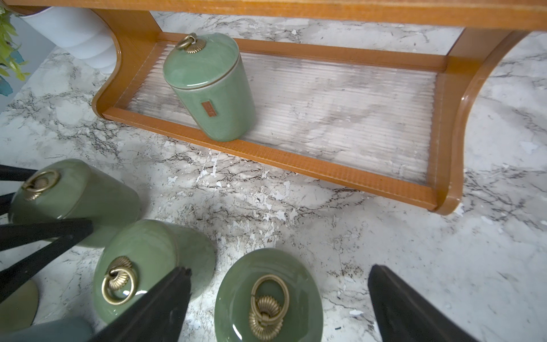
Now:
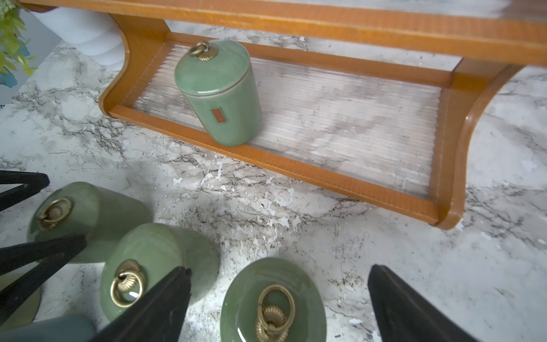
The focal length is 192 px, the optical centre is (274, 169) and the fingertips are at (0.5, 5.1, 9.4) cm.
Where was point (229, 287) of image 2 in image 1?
[223, 280]
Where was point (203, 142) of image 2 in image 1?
[197, 139]
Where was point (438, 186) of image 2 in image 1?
[436, 172]
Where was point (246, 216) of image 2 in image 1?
[242, 211]
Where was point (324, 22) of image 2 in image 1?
[307, 0]
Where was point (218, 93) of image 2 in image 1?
[207, 85]
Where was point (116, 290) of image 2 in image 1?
[108, 288]
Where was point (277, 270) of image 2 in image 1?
[272, 261]
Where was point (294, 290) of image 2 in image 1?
[290, 281]
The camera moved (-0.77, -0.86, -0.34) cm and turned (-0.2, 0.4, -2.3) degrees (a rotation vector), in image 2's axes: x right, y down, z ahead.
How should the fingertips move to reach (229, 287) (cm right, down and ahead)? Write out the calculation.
Same point in image 1: (223, 280)
Lens distortion: small
With the camera's turn undone = (223, 280) rotated by (0.2, -0.4, 2.3) degrees = (217, 277)
Parallax in x = 217 - 229 = -12 px
Pixels from centre = 217 - 274 = -57 px
Depth = (focal length * move right - pixels from centre * move ahead) / parallax = (192 * (-0.77) - (-57) * (-0.34)) / (-12) = (-147.84 - 19.38) / (-12) = -167.22 / (-12) = 13.9 cm
Right of the camera ~ -3.3 cm
Down from the camera ~ 8.0 cm
From the fingertips = (right, down, depth) - fingertips = (-3.3, 8.0, 13.9) - (0.5, 5.1, 9.4) = (-3.8, 2.9, 4.5) cm
Between the fingers? no
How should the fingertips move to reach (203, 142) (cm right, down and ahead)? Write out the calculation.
Same point in image 1: (197, 139)
Lens distortion: small
With the camera's turn undone = (197, 139) rotated by (0.2, -0.4, 2.3) degrees = (197, 135)
Parallax in y = 135 - 142 = -7 px, too small to triangulate
Depth by eye ~ 26.0 cm
Right of the camera ~ -9.7 cm
Down from the camera ~ -3.5 cm
From the fingertips = (right, down, depth) - fingertips = (-9.7, -3.5, 26.0) - (0.5, 5.1, 9.4) = (-10.2, -8.6, 16.6) cm
Between the fingers? no
